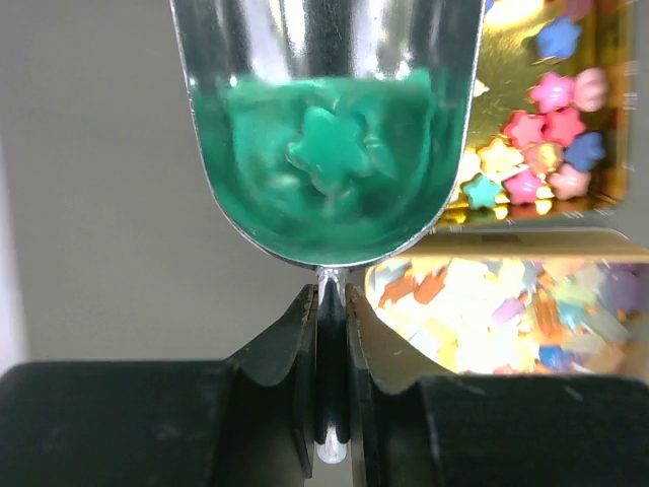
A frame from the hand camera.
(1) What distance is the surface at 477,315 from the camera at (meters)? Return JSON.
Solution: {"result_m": 0.303}
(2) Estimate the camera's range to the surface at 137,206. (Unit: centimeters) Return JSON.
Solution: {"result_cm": 34.0}
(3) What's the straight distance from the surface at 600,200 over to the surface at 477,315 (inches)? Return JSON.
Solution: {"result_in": 4.6}
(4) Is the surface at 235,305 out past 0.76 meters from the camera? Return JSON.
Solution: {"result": false}
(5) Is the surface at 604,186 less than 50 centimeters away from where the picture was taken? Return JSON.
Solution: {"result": true}
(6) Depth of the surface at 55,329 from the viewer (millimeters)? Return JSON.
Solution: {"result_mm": 405}
